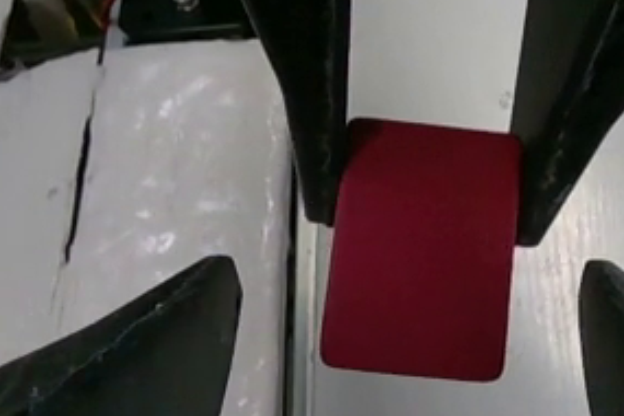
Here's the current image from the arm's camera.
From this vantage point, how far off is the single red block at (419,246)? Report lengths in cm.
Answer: 13.8 cm
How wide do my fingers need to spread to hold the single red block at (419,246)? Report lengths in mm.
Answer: 29 mm
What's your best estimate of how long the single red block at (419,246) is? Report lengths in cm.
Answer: 4.1 cm
